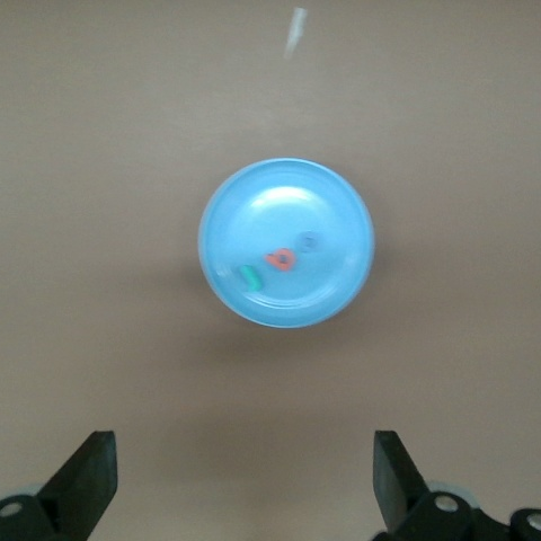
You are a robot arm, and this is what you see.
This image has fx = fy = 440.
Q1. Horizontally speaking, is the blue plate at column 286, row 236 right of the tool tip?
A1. yep

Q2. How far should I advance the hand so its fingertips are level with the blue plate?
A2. roughly 36.6 cm

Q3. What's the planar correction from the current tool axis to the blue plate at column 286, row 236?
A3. right by 2.5 cm, up by 7.7 cm

